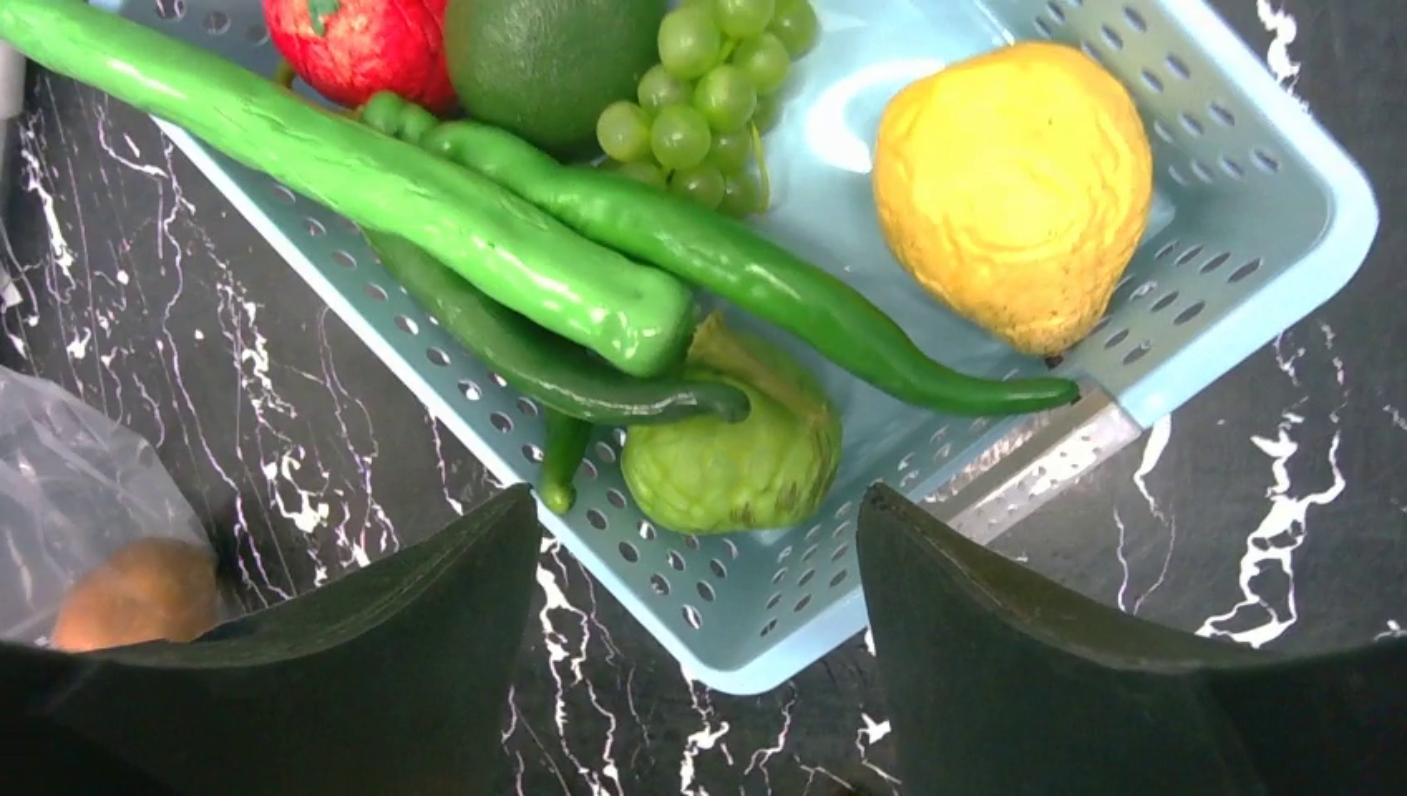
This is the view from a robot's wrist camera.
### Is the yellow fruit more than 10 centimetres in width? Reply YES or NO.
NO.

